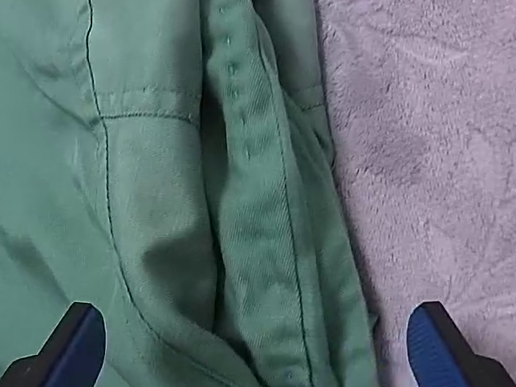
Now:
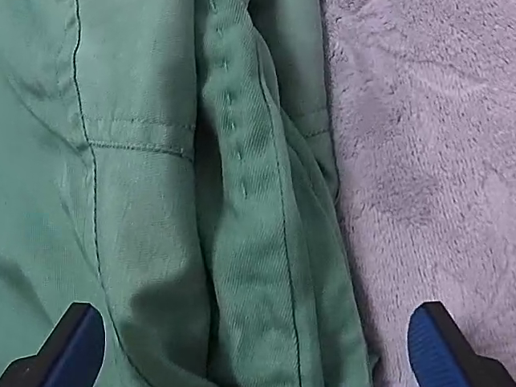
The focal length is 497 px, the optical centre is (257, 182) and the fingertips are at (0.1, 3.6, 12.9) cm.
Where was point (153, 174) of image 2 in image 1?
[163, 138]
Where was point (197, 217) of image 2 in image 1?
[203, 179]
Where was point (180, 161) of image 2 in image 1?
[188, 127]
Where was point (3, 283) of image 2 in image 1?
[14, 263]
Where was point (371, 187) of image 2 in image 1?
[364, 152]
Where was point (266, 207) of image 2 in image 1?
[267, 167]
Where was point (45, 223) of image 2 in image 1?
[56, 202]
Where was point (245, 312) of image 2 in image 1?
[250, 268]
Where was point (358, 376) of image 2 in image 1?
[358, 333]
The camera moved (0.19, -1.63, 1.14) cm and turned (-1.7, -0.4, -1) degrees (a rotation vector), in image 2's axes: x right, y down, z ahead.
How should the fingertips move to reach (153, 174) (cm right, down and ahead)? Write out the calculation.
Same point in image 1: (163, 138)
Lens distortion: small
With the camera's turn undone = (163, 138) rotated by (1.7, 0.4, 1) degrees = (167, 122)
Parallax in y = 122 - 174 = -52 px
Pixels from centre = 122 - 182 = -60 px
Depth = (focal length · move down - pixels from centre · move ahead) / parallax = (497 · (-1.63) - (-60) · 1.14) / (-52) = (-810.11 - (-68.4)) / (-52) = -741.71 / (-52) = 14.3 cm
Right of the camera = (x - centre x) · depth / focal length = (153 - 257) · 14.3 / 497 = -3.0 cm
Down from the camera = (y - centre y) · depth / focal length = (174 - 182) · 14.3 / 497 = -0.2 cm
Offset = (right, down, depth) - fingertips = (-3.0, -0.2, 14.3) - (0.1, 3.6, 12.9) = (-3.1, -3.8, 1.4) cm
Between the fingers? no
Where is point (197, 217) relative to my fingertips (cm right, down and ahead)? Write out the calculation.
Same point in image 1: (203, 179)
Lens distortion: small
With the camera's turn undone = (203, 179) rotated by (1.7, 0.4, 1) degrees = (207, 163)
Parallax in y = 163 - 217 = -54 px
Pixels from centre = 163 - 182 = -19 px
Depth = (focal length · move down - pixels from centre · move ahead) / parallax = (497 · (-1.63) - (-19) · 1.14) / (-54) = (-810.11 - (-21.66)) / (-54) = -788.45 / (-54) = 14.6 cm
Right of the camera = (x - centre x) · depth / focal length = (197 - 257) · 14.6 / 497 = -1.8 cm
Down from the camera = (y - centre y) · depth / focal length = (217 - 182) · 14.6 / 497 = 1.0 cm
Offset = (right, down, depth) - fingertips = (-1.8, 1.0, 14.6) - (0.1, 3.6, 12.9) = (-1.9, -2.6, 1.7) cm
Between the fingers? no
